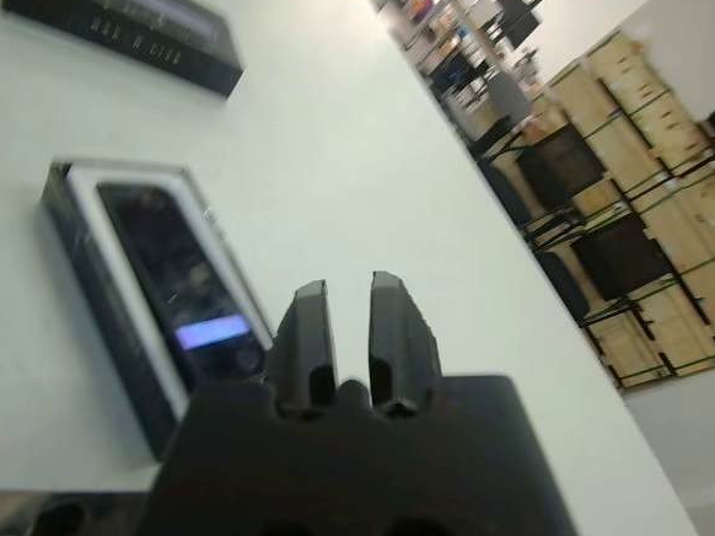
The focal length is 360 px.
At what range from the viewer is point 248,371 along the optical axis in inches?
5.09

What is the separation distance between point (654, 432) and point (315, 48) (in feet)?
9.673

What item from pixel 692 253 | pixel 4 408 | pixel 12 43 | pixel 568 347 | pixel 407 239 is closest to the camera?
pixel 4 408

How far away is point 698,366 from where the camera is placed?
2.221 m

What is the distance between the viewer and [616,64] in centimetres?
276.8

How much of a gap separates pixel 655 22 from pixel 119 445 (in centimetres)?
384.8

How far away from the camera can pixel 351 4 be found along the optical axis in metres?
0.610

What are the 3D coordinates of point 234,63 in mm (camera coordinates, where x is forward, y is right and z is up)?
(231, -74, 123)

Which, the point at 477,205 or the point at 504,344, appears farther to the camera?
the point at 477,205

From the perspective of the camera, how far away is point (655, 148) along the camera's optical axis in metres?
2.581

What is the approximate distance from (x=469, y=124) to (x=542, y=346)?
96.14 inches

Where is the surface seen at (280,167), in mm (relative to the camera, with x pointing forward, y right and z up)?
(249, -51, 66)

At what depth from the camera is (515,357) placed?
339 millimetres

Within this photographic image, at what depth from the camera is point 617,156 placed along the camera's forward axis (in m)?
2.688

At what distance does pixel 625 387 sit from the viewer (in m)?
2.446

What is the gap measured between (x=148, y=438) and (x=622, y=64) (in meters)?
3.646

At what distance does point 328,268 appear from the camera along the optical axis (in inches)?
8.86

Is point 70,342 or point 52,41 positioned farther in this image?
point 52,41

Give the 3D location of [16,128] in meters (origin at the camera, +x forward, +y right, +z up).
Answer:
(0.144, -0.133, 0.054)

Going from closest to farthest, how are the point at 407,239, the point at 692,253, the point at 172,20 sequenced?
the point at 172,20, the point at 407,239, the point at 692,253

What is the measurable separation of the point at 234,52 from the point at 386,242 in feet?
0.523

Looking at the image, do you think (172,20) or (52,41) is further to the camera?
(172,20)

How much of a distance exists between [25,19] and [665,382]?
321.8 centimetres
